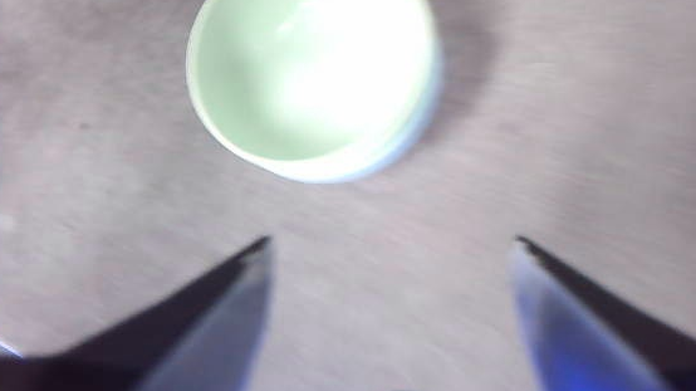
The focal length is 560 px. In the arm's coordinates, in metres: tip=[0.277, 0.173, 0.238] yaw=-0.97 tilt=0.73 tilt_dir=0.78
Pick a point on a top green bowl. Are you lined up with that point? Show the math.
Top green bowl: pixel (312, 52)
Spot straight below the gripper: (449, 319)
Offset right in the picture ≈ -0.089 m
Offset up in the picture ≈ 0.173 m
Picture right, in the arm's axes = (cos(yaw), sin(yaw)) = (cos(-0.97), sin(-0.97)) = (0.565, -0.825)
Picture up, in the arm's axes = (-sin(yaw), cos(yaw)) = (0.825, 0.565)
Move = offset right · picture right + offset up · picture up = -0.089 · (0.565, -0.825) + 0.173 · (0.825, 0.565) = (0.092, 0.171) m
New position = tip + move = (0.277, 0.173) + (0.092, 0.171) = (0.369, 0.344) m
Length of the move = √(0.092² + 0.171²) = 0.194 m
Lined up (within 0.02 m)? 0.194 ≥ 0.02, so no
